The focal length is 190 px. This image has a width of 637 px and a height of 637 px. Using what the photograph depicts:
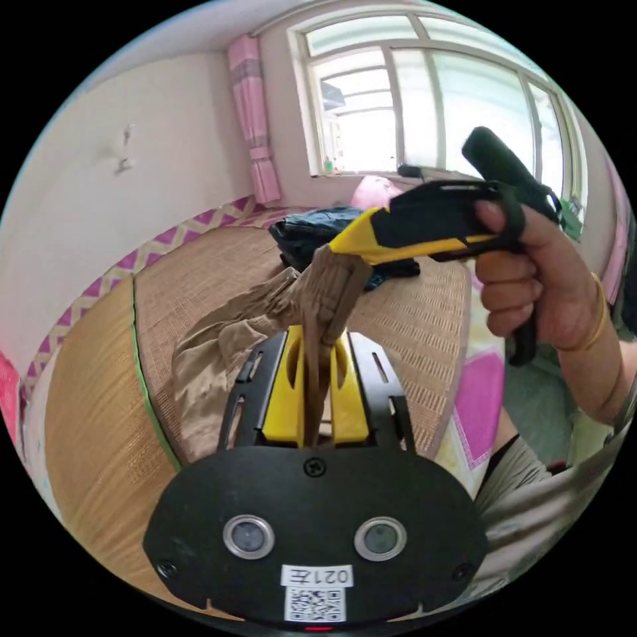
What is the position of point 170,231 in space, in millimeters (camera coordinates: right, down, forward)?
(-1830, -1127, 1643)

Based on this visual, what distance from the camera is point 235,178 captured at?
195.8 cm

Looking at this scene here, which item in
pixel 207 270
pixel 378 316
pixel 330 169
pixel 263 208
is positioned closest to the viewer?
pixel 378 316

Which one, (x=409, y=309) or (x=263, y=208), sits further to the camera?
(x=263, y=208)

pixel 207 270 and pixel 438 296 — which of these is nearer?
pixel 438 296

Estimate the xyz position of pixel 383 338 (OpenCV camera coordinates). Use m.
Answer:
(0.199, 0.042, 0.584)

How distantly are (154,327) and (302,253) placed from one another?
2.680 ft

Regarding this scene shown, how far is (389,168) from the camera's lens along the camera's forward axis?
1515 mm

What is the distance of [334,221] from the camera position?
2.522ft

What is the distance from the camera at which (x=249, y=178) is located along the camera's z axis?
210.8 cm

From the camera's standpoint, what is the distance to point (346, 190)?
5.977 ft

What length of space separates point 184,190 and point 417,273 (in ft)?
8.758

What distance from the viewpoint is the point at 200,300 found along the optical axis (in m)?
0.818

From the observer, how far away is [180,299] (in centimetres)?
86.0

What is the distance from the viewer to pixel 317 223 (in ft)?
2.410

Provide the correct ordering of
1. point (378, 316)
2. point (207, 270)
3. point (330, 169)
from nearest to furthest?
point (378, 316), point (207, 270), point (330, 169)

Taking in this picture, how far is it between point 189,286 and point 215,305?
1.302 ft

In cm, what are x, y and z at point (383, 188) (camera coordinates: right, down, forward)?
(48.0, -105.9, 117.9)

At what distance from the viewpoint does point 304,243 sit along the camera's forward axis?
740 mm

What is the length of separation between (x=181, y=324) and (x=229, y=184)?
2380 mm

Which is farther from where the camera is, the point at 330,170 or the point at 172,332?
the point at 330,170

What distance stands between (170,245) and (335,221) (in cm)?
217.8

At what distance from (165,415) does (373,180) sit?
6.128 ft
